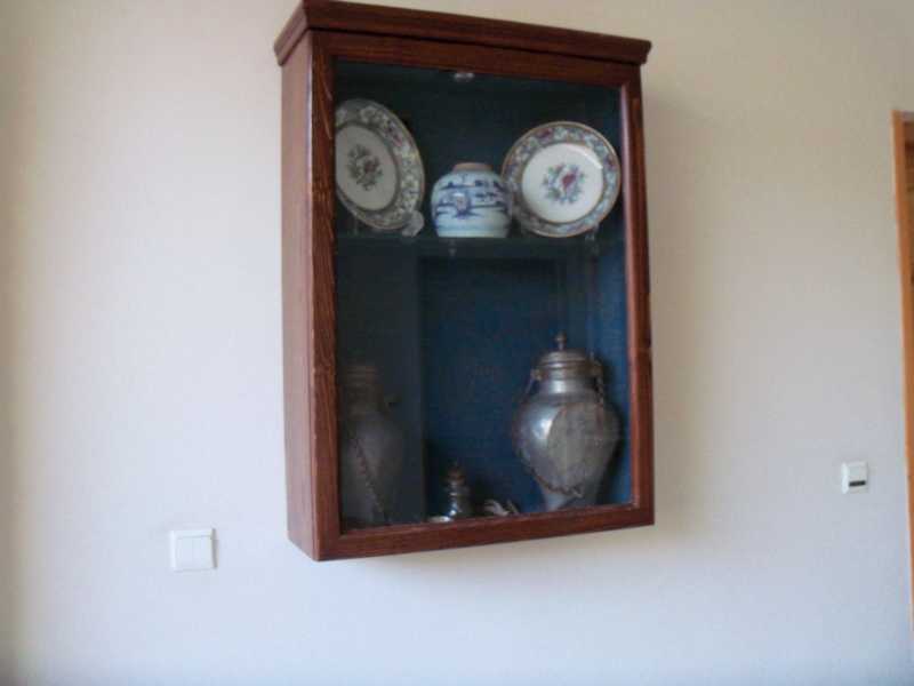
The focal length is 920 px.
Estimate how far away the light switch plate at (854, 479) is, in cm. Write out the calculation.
Opposite edges: (853, 461), (853, 491)
Real span ~ 8.1 cm
Span in the image = 491 - 461 = 30 px
Depth = focal length * real span / span in the image = 920 * 8.1 / 30 = 248.4 cm
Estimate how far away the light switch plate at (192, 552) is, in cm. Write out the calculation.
Opposite edges: (169, 549), (216, 549)
Real span ~ 9.4 cm
Span in the image = 216 - 169 = 47 px
Depth = focal length * real span / span in the image = 920 * 9.4 / 47 = 184.0 cm
